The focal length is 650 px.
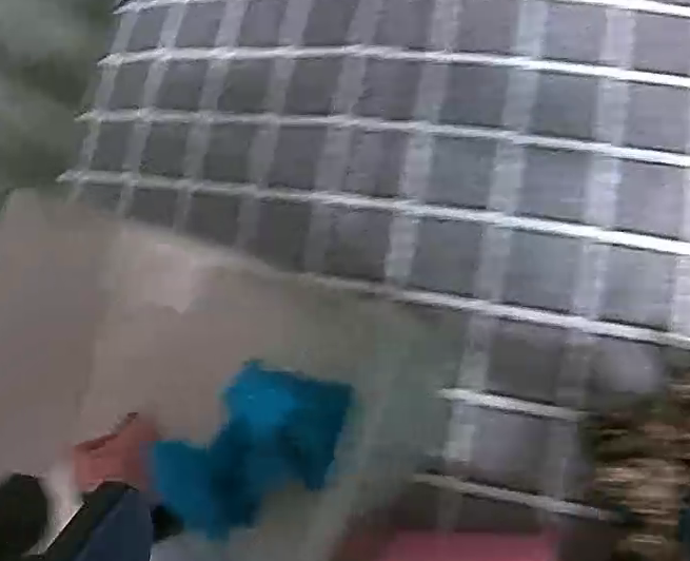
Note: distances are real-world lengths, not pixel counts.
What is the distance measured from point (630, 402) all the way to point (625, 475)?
0.061 meters

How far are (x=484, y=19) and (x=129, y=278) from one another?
0.745 ft

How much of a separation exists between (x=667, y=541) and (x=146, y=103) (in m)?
0.341

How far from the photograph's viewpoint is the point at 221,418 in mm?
308

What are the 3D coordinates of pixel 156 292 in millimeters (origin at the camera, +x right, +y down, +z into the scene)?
(-100, 6, 333)

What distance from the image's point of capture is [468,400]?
0.875 feet

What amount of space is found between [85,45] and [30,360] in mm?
783

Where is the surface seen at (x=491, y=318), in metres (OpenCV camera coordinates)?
(0.062, 0.016, 0.269)

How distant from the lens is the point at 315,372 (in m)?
0.293

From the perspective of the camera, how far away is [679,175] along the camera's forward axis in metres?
0.247

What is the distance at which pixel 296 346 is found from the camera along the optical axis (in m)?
0.298

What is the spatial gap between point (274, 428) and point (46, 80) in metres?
0.847

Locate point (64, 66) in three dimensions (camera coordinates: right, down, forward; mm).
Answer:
(-435, -325, 896)

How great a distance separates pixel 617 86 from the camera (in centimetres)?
26.2

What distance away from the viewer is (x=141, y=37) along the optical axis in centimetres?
37.1

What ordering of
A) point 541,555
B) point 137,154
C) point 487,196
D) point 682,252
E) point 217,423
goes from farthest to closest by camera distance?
point 137,154
point 217,423
point 487,196
point 682,252
point 541,555

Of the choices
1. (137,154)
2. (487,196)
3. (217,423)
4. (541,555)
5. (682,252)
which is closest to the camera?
(541,555)

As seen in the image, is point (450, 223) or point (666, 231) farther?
point (450, 223)

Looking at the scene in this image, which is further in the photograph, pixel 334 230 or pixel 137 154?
pixel 137 154

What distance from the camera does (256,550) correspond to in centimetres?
29.1

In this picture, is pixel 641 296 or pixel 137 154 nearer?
pixel 641 296

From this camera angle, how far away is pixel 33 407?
1.024 ft

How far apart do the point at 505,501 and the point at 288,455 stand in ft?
0.309
